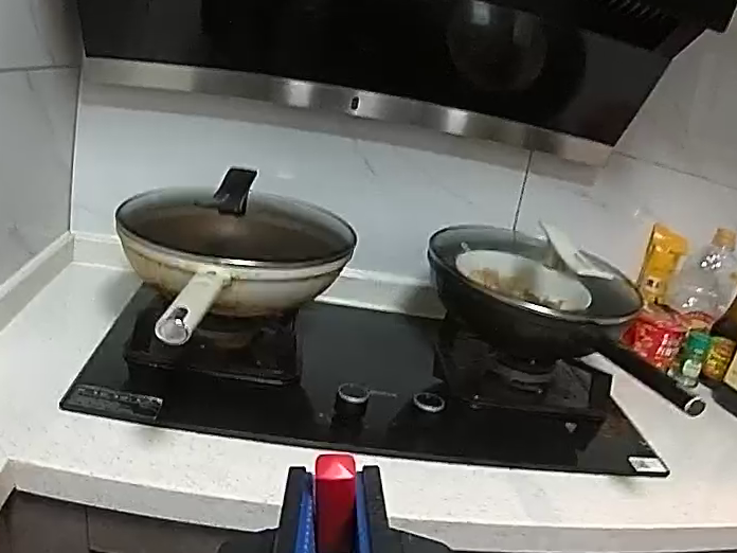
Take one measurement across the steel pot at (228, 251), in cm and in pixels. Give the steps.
Real size ≈ 17.2 cm
Edges: (221, 183), (260, 315)
Apparent size = √((260 - 221)² + (315 - 183)²) = 138 px
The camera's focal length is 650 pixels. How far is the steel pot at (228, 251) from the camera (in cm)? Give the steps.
Depth = focal length × real size / apparent size = 650 × 17.2 / 138 = 81.0 cm
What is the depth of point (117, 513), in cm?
62.8
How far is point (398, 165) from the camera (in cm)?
108.8
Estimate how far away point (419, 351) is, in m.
0.99
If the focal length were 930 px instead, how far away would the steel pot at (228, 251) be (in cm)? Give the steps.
Depth = focal length × real size / apparent size = 930 × 17.2 / 138 = 115.9 cm
